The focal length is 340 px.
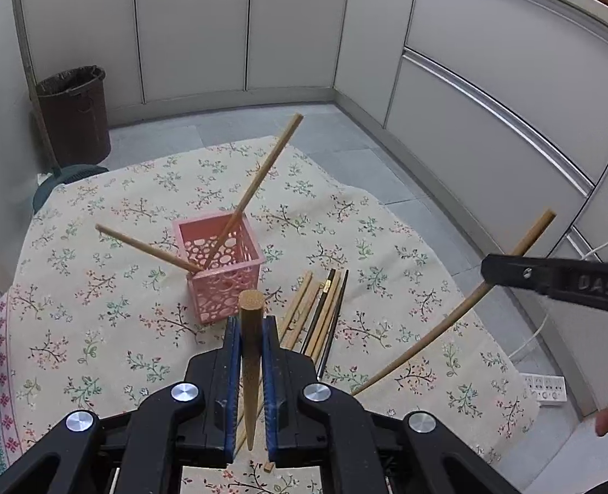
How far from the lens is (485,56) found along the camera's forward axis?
686mm

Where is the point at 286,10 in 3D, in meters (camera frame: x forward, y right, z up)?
(1.043, -0.033, 0.884)

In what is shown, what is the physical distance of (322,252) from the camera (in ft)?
1.550

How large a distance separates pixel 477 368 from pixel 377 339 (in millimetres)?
148

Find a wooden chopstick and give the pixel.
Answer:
[251, 368]

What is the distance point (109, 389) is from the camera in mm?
290

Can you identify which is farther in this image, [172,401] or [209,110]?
[209,110]

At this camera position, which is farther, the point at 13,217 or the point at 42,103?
the point at 42,103

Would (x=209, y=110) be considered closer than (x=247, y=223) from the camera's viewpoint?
No

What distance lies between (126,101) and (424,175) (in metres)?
1.099

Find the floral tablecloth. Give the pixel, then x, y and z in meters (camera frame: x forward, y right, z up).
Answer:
[122, 325], at (0.344, -0.207, -0.092)

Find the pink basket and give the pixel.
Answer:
(221, 264)

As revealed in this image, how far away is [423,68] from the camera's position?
0.902 meters

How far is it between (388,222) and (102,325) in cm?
44.4

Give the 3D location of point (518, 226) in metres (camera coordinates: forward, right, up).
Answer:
(0.748, 0.564, 0.051)

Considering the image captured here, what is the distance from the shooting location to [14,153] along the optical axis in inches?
25.78

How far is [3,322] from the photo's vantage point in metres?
0.301

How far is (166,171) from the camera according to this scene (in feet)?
1.721

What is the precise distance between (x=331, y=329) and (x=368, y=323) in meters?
0.050

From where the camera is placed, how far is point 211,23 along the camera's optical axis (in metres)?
0.975
